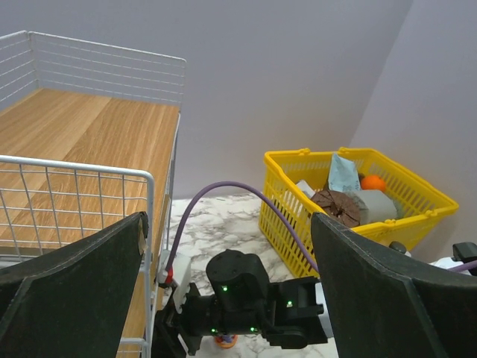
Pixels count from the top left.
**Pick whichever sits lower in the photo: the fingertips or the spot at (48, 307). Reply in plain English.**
The spot at (48, 307) is lower in the photo.

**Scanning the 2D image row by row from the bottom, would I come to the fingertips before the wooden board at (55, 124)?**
Yes.

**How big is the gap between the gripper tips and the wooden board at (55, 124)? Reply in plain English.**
Distance from the fingertips to the wooden board at (55, 124): 26.8 centimeters.

